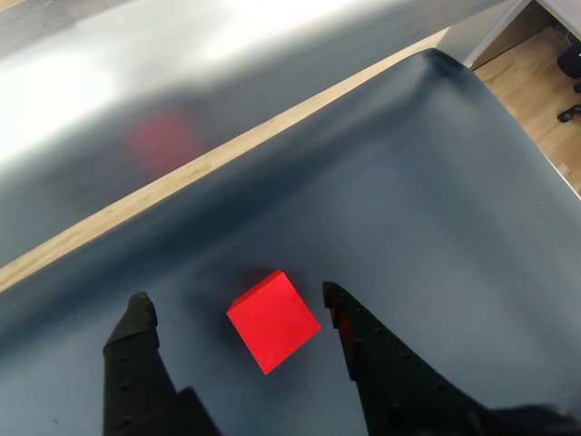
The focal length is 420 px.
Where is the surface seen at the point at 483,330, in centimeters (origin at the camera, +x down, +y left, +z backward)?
(6.5, -10.6, -18.9)

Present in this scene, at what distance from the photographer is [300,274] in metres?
0.194

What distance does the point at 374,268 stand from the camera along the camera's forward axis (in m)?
0.199

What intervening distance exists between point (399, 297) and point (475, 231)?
60 millimetres

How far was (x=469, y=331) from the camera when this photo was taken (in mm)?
189

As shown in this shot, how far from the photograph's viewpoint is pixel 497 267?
202 millimetres

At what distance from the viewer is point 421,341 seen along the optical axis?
0.615 feet

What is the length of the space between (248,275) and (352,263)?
0.051 m

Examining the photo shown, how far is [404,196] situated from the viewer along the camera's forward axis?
0.702 feet

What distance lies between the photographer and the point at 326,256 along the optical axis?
0.652ft

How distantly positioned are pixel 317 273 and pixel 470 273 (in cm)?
8.4

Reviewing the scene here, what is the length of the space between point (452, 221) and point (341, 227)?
2.49 inches

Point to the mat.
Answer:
(436, 181)

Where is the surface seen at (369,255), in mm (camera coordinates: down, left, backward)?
(24, -43, -201)

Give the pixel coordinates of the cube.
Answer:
(272, 322)

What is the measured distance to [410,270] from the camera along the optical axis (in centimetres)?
20.0
